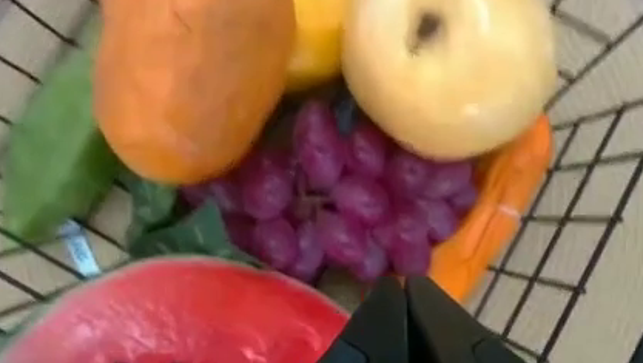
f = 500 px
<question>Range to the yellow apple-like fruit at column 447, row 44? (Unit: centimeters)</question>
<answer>16.4 centimeters.</answer>
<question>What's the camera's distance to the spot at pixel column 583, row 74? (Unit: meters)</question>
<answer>0.254 meters.</answer>
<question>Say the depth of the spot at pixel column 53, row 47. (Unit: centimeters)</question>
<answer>27.7 centimeters.</answer>
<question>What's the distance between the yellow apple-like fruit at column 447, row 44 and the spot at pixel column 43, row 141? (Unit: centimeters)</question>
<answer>16.4 centimeters.</answer>
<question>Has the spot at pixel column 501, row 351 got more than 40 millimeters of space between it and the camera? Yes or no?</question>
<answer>Yes.</answer>
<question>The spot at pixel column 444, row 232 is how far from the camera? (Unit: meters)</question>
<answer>0.199 meters.</answer>
